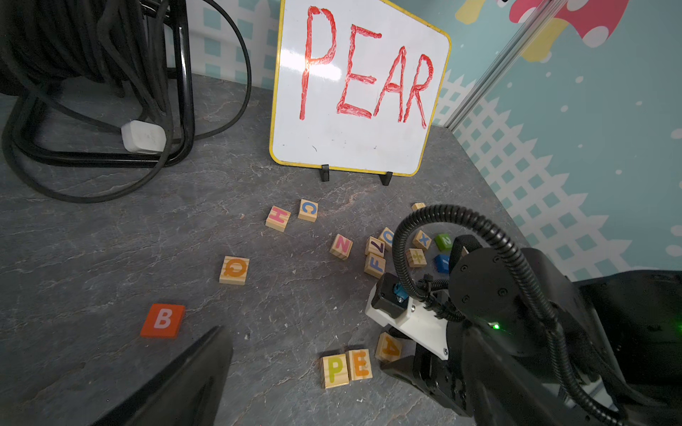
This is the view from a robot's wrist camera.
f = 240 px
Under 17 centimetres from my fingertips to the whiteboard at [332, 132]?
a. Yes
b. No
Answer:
b
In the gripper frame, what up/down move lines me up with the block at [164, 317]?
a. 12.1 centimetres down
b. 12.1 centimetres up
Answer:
a
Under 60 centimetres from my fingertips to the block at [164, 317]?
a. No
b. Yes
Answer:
b
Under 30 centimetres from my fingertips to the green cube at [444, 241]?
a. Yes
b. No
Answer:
b
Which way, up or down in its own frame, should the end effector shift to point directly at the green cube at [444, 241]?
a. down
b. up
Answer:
a
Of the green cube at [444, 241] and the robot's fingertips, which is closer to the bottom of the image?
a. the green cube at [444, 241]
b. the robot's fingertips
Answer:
b
